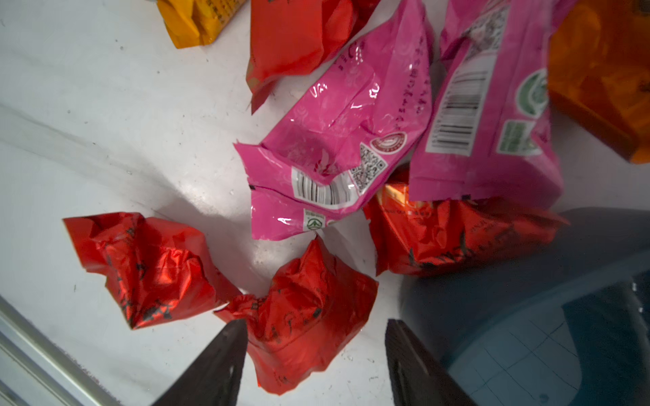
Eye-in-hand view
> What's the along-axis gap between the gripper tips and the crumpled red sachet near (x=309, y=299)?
15 mm.
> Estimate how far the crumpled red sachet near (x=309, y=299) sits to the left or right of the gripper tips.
Left 5 mm.
